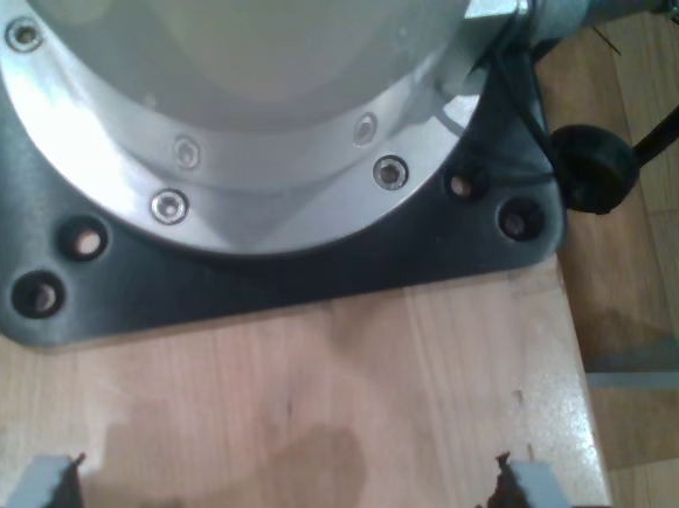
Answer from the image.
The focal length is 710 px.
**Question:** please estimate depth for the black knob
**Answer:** I'd estimate 191 mm.

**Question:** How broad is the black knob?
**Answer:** Roughly 20 mm.

